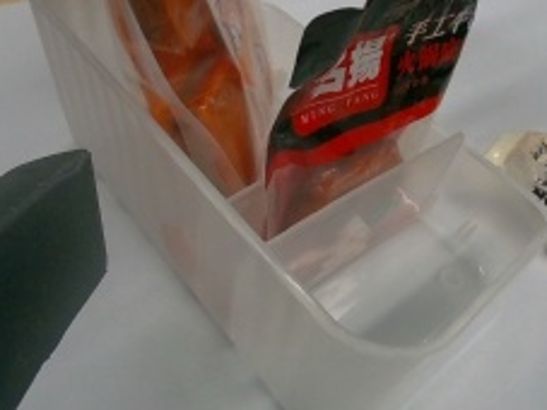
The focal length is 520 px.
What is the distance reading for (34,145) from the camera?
292mm

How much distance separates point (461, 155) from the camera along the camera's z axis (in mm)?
244

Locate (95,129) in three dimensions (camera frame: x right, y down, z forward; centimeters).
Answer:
(-7.9, -3.4, 23.9)

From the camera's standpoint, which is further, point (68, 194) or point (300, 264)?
point (300, 264)

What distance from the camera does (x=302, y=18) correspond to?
16.25 inches

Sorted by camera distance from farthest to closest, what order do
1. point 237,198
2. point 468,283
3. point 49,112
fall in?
point 49,112 > point 468,283 > point 237,198

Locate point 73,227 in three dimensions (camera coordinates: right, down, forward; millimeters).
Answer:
(-31, 3, 84)

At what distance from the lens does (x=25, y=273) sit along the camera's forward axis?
0.239 ft

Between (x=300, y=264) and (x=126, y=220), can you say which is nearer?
(x=300, y=264)

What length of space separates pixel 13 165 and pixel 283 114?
0.623ft

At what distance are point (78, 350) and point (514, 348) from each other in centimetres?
19.0

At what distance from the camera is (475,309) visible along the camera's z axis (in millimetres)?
137

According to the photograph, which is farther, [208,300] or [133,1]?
[208,300]

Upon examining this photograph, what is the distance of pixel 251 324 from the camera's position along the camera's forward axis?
0.590 ft

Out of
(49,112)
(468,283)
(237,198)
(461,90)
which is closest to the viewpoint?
(237,198)

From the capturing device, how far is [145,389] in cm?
20.7

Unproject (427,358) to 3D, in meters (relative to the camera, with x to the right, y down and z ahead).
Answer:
(0.039, 0.039, 0.131)

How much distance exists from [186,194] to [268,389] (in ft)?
0.28

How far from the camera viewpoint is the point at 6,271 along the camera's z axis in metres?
0.07

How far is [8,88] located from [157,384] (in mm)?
214

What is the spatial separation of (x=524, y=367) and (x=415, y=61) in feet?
0.48

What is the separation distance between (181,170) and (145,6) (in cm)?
5.1

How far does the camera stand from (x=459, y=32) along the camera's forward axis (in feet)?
0.61
